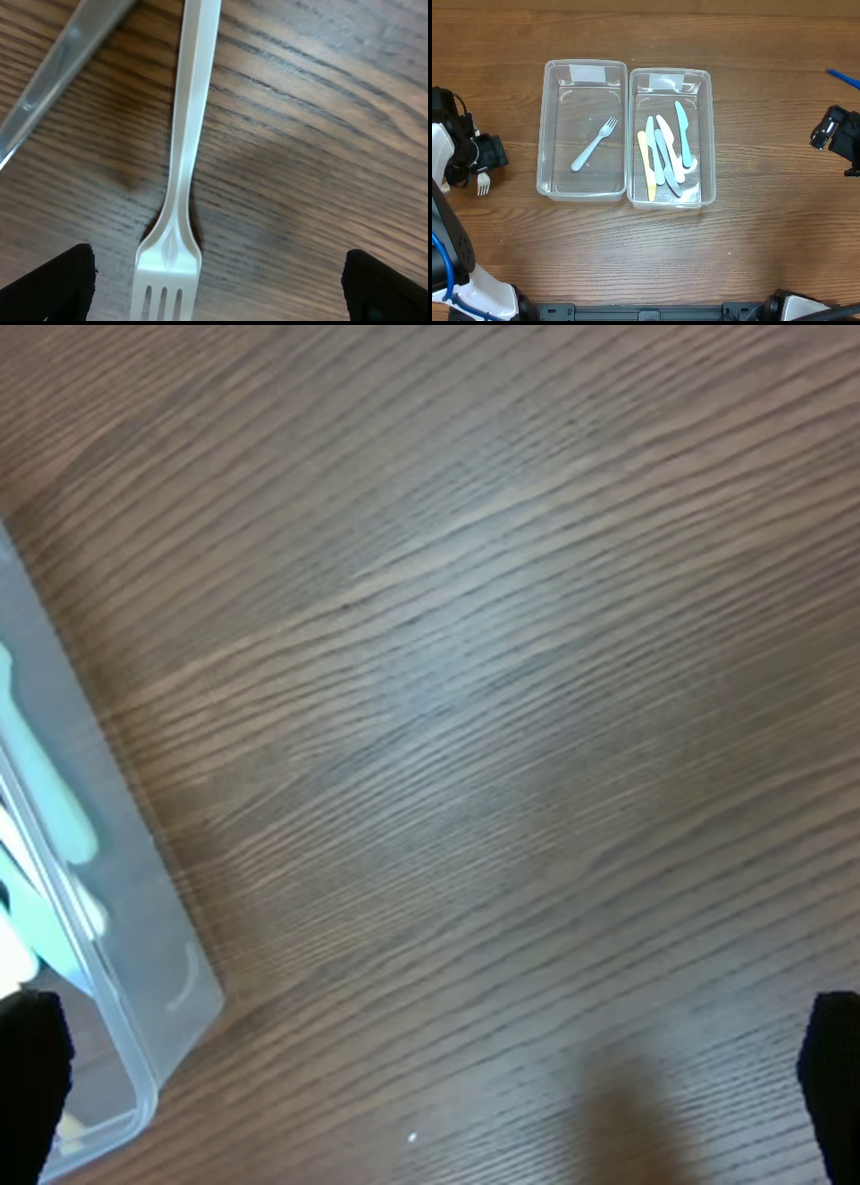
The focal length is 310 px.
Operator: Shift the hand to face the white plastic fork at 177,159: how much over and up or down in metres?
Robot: 0.015 to the left, then 0.020 up
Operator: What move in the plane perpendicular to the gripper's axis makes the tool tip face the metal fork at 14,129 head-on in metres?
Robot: 0.071 to the left, then 0.031 up
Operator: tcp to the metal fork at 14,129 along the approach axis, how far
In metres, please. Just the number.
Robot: 0.028
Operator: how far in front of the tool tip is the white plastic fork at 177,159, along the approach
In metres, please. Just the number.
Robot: 0.028
